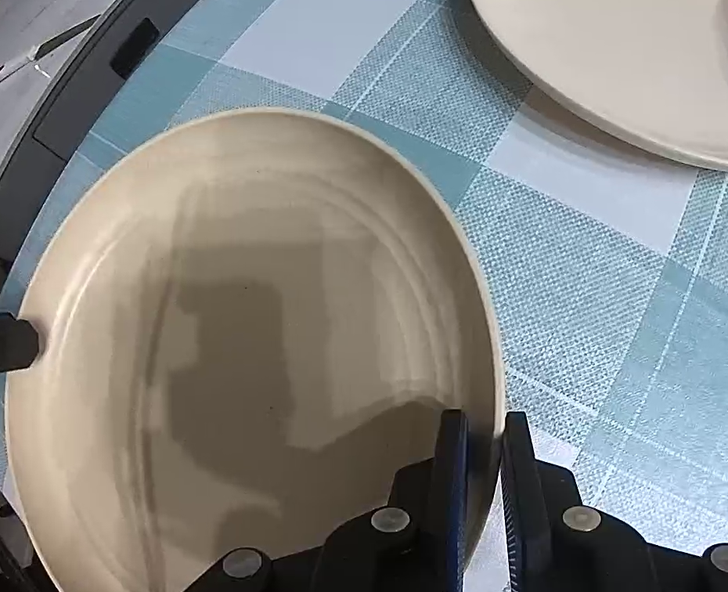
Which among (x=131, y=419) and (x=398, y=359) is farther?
(x=131, y=419)

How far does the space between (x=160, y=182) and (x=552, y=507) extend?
0.160m

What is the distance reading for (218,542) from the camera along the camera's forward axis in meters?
0.142

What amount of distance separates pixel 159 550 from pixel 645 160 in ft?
0.740

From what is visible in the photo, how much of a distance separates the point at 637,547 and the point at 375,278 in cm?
10.3

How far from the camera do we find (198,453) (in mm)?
151

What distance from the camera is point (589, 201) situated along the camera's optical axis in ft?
0.482

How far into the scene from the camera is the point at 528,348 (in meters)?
0.141

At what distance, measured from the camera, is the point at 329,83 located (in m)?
0.180

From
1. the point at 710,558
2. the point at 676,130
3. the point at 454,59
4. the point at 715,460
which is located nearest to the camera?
the point at 710,558

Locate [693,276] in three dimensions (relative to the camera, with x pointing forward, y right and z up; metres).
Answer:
(0.132, 0.107, 0.007)

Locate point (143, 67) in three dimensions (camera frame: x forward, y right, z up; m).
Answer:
(0.212, -0.121, 0.115)

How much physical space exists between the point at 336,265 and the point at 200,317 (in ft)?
0.173

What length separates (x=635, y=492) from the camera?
4.80 inches

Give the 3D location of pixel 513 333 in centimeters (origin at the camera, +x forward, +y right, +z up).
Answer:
(14.3, 4.6, -1.2)

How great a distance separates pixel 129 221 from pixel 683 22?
0.809 feet

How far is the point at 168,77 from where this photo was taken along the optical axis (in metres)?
0.204

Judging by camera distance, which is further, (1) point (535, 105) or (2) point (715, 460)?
(1) point (535, 105)

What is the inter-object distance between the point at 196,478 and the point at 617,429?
13.9 centimetres

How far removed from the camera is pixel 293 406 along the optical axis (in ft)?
0.480

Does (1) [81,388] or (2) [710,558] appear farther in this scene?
(1) [81,388]

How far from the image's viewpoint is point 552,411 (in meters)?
0.134

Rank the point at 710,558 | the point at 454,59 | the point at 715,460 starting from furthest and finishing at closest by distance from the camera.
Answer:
the point at 454,59, the point at 715,460, the point at 710,558
